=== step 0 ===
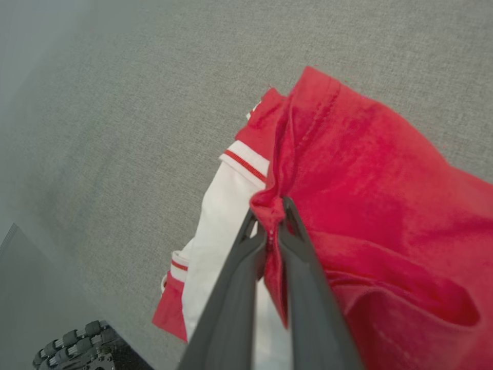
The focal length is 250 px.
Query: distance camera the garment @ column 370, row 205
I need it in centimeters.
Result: 13.4
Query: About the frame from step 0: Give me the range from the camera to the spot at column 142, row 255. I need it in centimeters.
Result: 20.9
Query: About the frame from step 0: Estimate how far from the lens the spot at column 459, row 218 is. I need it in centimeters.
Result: 11.9
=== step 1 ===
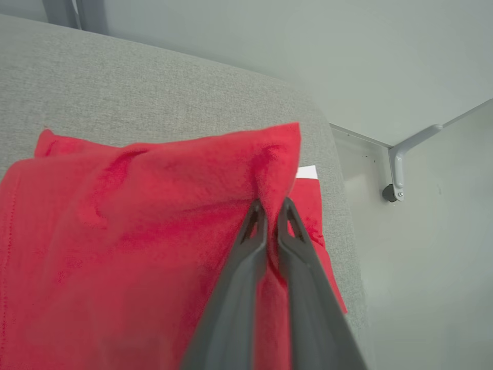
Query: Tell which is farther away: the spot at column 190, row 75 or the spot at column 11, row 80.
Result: spot at column 190, row 75
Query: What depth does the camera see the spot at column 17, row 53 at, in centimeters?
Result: 23.0
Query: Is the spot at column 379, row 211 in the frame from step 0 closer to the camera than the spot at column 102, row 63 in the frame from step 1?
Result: yep
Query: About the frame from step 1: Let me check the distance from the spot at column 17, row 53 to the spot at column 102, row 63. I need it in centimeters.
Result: 6.9
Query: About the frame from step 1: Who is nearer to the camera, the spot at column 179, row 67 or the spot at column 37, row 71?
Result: spot at column 37, row 71
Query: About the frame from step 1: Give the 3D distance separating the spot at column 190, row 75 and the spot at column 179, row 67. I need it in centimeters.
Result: 1.4
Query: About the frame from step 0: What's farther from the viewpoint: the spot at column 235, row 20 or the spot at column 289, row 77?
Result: spot at column 235, row 20
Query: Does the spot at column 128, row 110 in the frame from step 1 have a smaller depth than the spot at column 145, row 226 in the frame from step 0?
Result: nope
